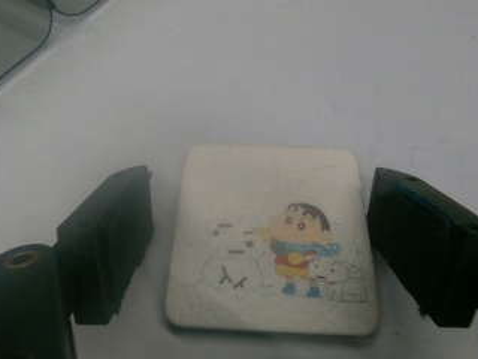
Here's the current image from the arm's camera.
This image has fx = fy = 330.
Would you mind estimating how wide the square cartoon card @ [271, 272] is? Approx. 5.3 cm
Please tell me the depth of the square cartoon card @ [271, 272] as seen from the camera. Approx. 9.2 cm
